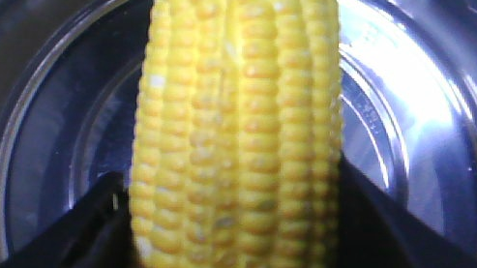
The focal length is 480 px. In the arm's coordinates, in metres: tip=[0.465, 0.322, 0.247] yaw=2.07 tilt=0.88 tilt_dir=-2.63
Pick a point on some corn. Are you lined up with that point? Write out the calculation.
Corn: at (238, 75)
Spot straight below the gripper: (232, 204)
Offset right in the picture ≈ 0.002 m
Offset up in the picture ≈ 0.015 m
Picture right, in the arm's axes = (cos(yaw), sin(yaw)) = (cos(2.07), sin(2.07)) = (-0.479, 0.878)
Picture up, in the arm's axes = (-sin(yaw), cos(yaw)) = (-0.878, -0.479)
Move = offset right × picture right + offset up × picture up = 0.002 × (-0.479, 0.878) + 0.015 × (-0.878, -0.479) = (-0.014, -0.005) m
Goal = tip + move = (0.465, 0.322) + (-0.014, -0.005) = (0.451, 0.317) m
Length of the move = √((-0.014)² + (-0.005)²) = 0.015 m
Lined up (within 0.02 m)? 0.015 < 0.02, so yes
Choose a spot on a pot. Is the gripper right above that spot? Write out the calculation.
Pot: at (31, 46)
Spot straight below the gripper: (232, 204)
Offset right in the picture ≈ -0.077 m
Offset up in the picture ≈ 0.073 m
Picture right, in the arm's axes = (cos(yaw), sin(yaw)) = (cos(2.07), sin(2.07)) = (-0.479, 0.878)
Picture up, in the arm's axes = (-sin(yaw), cos(yaw)) = (-0.878, -0.479)
Move = offset right × picture right + offset up × picture up = -0.077 × (-0.479, 0.878) + 0.073 × (-0.878, -0.479) = (-0.027, -0.103) m
Goal = tip + move = (0.465, 0.322) + (-0.027, -0.103) = (0.438, 0.219) m
Length of the move = √((-0.027)² + (-0.103)²) = 0.106 m
Lined up (within 0.02 m)? 0.106 ≥ 0.02, so no
